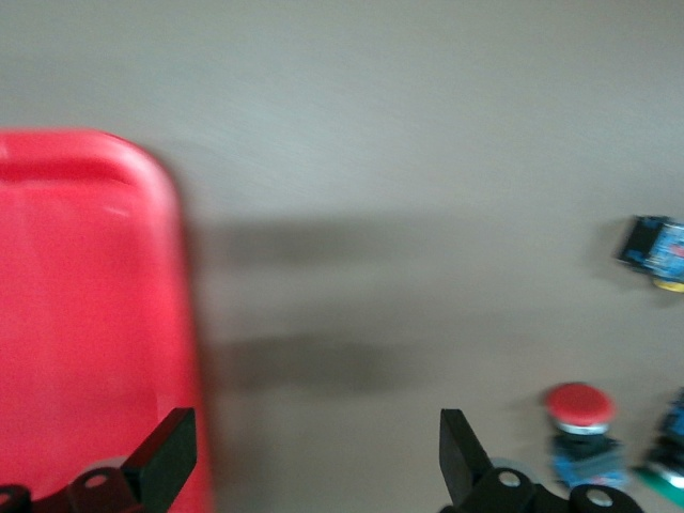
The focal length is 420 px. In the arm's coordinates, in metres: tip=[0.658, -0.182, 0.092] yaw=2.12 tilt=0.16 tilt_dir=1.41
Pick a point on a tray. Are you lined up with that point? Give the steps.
Tray: pixel (86, 322)
Going straight down, the gripper lands at: (309, 330)
Error right in the picture ≈ -0.129 m
Error up in the picture ≈ 0.015 m
Picture right, in the arm's axes = (cos(yaw), sin(yaw)) = (cos(2.12), sin(2.12)) = (-0.522, 0.853)
Picture up, in the arm's axes = (-sin(yaw), cos(yaw)) = (-0.853, -0.522)
Move = error right * picture right + error up * picture up = -0.129 * (-0.522, 0.853) + 0.015 * (-0.853, -0.522) = (0.055, -0.118) m
Goal = tip + move = (0.658, -0.182) + (0.055, -0.118) = (0.713, -0.300) m
Length of the move = sqrt(0.055^2 + (-0.118)^2) = 0.130 m
Lined up (within 0.02 m)? 0.130 >= 0.02, so no
